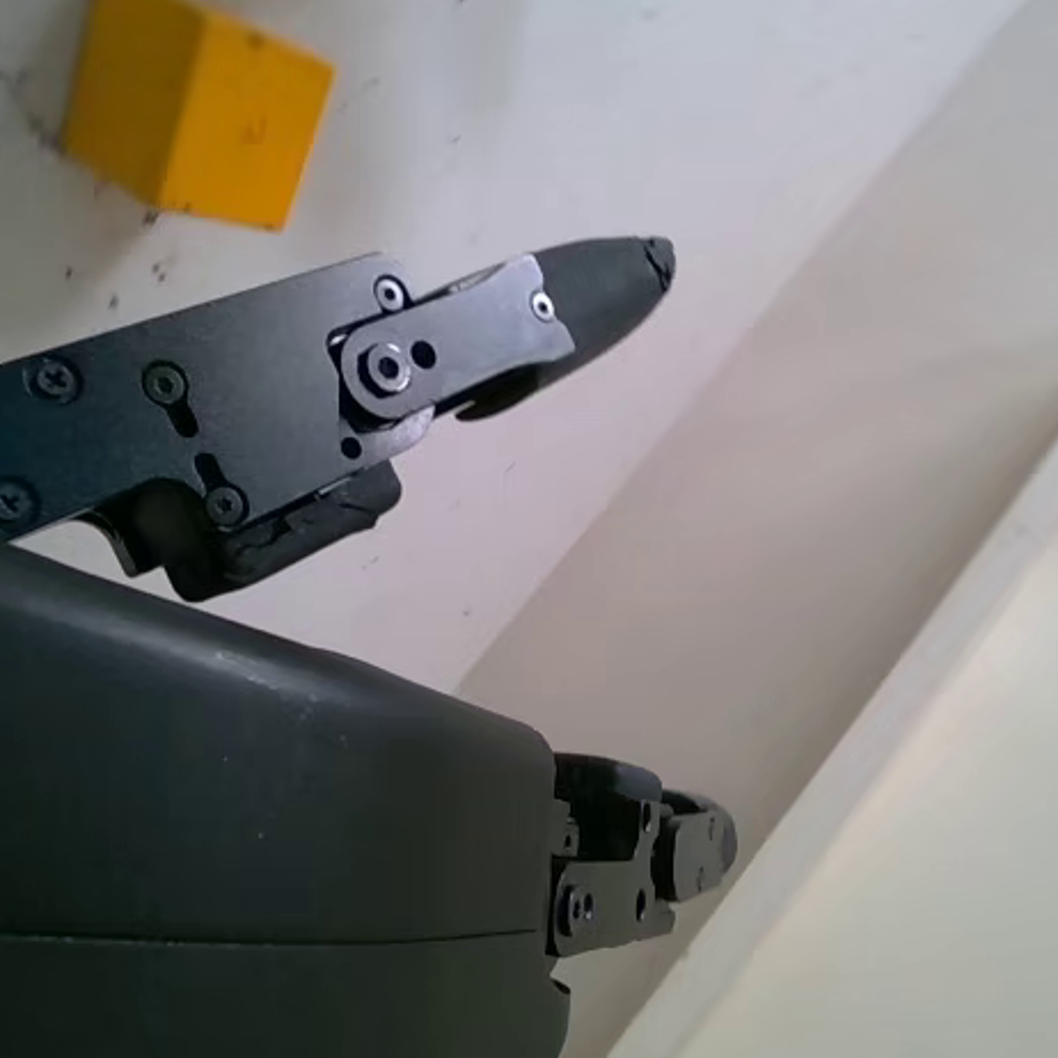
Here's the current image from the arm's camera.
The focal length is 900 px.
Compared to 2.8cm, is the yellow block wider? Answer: Yes.
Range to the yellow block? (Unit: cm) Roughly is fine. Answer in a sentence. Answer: By my estimate, the yellow block is 22cm from the camera.
